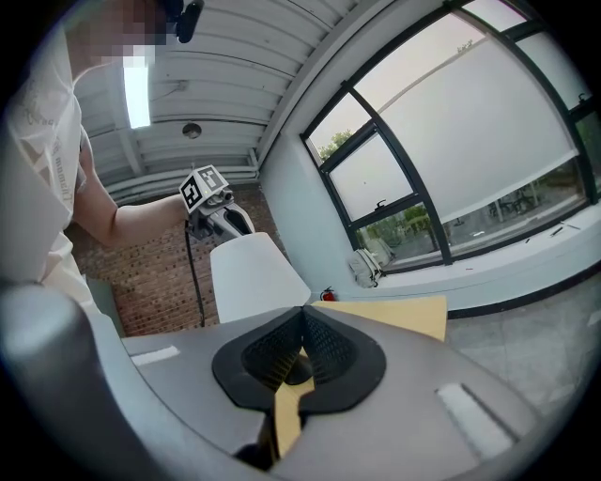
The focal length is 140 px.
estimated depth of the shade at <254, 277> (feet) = 0.8
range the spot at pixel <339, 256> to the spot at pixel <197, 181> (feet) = 4.9
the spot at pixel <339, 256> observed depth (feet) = 5.1
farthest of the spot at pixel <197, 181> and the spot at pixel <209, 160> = spot at pixel <209, 160>
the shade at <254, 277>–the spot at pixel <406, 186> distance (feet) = 4.8
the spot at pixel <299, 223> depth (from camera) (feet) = 6.5
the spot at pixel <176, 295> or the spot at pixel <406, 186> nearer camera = spot at pixel <406, 186>
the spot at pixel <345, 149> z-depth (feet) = 4.6
